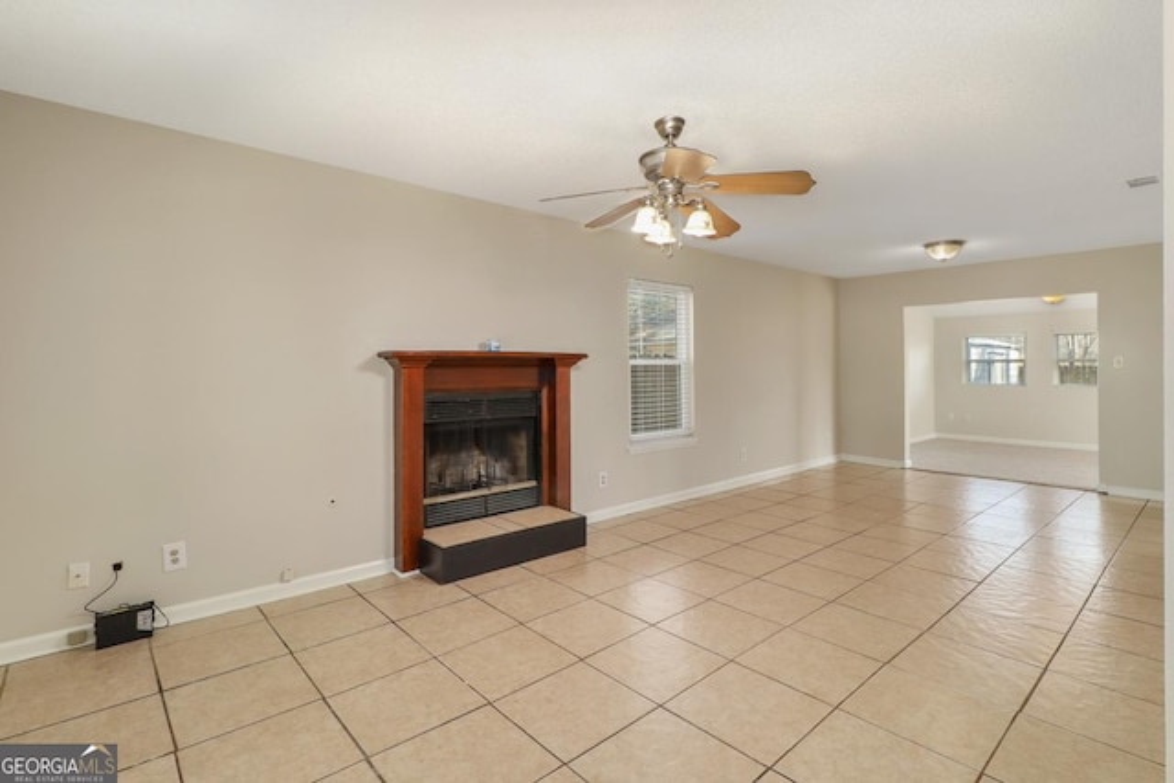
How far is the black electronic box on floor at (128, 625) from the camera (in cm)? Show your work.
Edge pixels: (93, 632), (155, 617)
Physical size ≈ 29.6 cm
Size in the image = √((155 − 93)² + (632 − 617)²) = 64 px
Focal length ≈ 560 px
Distance = focal length × physical size / size in the image = 560 × 29.6 / 64 = 259.0 cm
